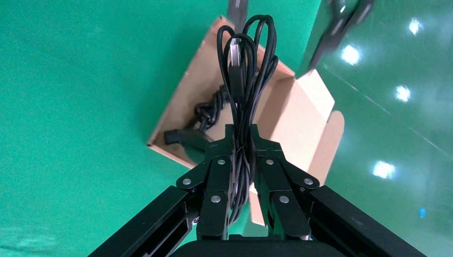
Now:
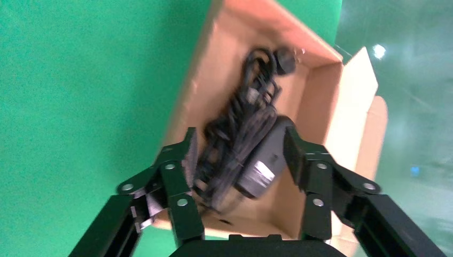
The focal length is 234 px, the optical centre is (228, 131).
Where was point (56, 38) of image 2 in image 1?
[112, 25]
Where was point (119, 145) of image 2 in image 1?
[135, 94]
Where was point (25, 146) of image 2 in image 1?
[84, 82]
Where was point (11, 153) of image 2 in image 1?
[76, 84]
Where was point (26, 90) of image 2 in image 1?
[91, 51]
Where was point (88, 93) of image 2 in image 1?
[123, 59]
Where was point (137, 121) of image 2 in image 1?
[149, 82]
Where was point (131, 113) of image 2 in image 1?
[146, 76]
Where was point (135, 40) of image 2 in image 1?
[157, 33]
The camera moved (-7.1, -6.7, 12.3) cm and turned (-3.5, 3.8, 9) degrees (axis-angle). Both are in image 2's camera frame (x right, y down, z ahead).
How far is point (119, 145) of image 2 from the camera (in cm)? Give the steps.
Same point in image 1: (135, 94)
Lens distortion: small
Corrected for the turn = (135, 94) rotated by (3.5, -3.8, -9) degrees = (109, 95)
Disparity in y = 95 − 145 = -50 px
Pixels from centre = 95 − 131 = -36 px
Depth = (focal length × move down − pixels from centre × move ahead) / disparity = (234 × (-6.7) − (-36) × 12.3) / (-50) = (-1567.8 − (-442.8)) / (-50) = -1125 / (-50) = 22.5 cm
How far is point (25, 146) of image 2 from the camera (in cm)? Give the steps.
Same point in image 1: (84, 82)
Lens distortion: small
Corrected for the turn = (84, 82) rotated by (3.5, -3.8, -9) degrees = (52, 90)
Disparity in y = 90 − 146 = -56 px
Pixels from centre = 90 − 131 = -41 px
Depth = (focal length × move down − pixels from centre × move ahead) / disparity = (234 × (-6.7) − (-41) × 12.3) / (-56) = (-1567.8 − (-504.3)) / (-56) = -1063.5 / (-56) = 19.0 cm
